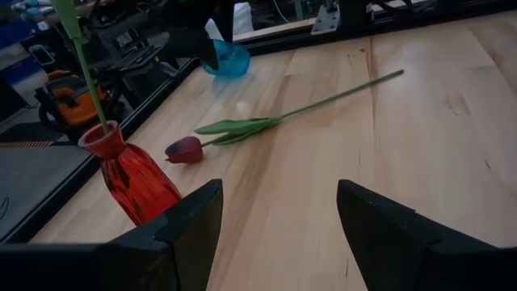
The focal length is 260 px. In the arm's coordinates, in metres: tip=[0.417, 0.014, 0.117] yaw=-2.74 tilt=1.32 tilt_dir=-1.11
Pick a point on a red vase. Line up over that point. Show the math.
Red vase: pixel (132, 175)
Going straight down, the gripper lands: below the image
Gap right in the image ~ -0.147 m
Gap up in the image ~ 0.107 m
Image right, in the arm's axes = (cos(yaw), sin(yaw)) = (cos(-2.74), sin(-2.74)) = (-0.920, -0.391)
Image up, in the arm's axes = (-sin(yaw), cos(yaw)) = (0.391, -0.920)
Move = gap right * image right + gap up * image up = -0.147 * (-0.920, -0.391) + 0.107 * (0.391, -0.920) = (0.177, -0.041) m
Target = tip + move = (0.417, 0.014) + (0.177, -0.041) = (0.594, -0.027) m
Length of the move = sqrt(0.177**2 + (-0.041)**2) = 0.182 m
Lined up before the move (within 0.02 m)? 0.182 >= 0.02, so no
